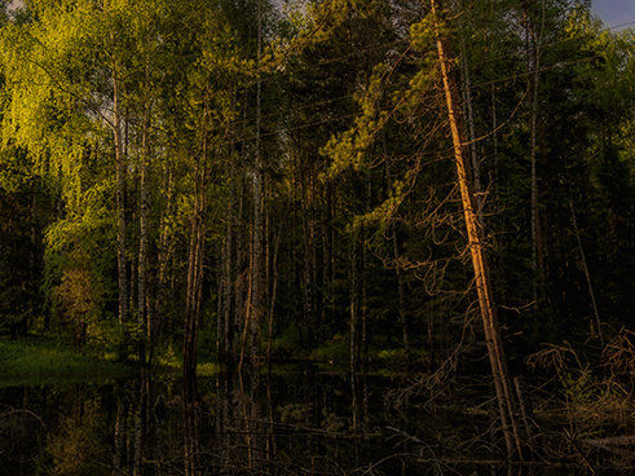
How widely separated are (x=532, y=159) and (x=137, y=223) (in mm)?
13522

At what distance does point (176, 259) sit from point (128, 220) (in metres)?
5.64

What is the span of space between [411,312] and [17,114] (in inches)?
524

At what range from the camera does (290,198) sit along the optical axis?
2865 cm

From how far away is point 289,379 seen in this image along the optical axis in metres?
18.9

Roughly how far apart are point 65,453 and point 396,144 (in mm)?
16353

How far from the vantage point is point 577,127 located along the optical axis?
24.8 meters

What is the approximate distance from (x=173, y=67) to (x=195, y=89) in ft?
2.83

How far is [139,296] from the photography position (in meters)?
18.9

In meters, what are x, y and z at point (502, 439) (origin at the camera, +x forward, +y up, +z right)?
(9.44, -2.82, 2.52)

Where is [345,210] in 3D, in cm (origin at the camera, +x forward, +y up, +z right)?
(2326, 101, 85)

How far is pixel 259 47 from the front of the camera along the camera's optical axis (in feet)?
62.4

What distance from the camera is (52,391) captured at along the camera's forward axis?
15075 millimetres

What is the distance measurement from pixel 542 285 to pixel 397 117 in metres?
13.0

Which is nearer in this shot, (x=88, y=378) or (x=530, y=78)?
(x=88, y=378)

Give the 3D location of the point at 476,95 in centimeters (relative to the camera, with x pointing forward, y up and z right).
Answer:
(2058, 446, 478)

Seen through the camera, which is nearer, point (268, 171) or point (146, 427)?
point (146, 427)

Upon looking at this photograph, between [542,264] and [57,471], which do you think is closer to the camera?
[57,471]

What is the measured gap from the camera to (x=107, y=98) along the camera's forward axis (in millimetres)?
18261

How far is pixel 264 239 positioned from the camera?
81.9 ft

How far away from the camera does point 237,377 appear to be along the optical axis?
734 inches

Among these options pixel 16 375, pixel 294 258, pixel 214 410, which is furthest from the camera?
pixel 294 258

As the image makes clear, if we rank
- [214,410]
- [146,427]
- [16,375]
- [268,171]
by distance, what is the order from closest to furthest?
1. [146,427]
2. [214,410]
3. [16,375]
4. [268,171]
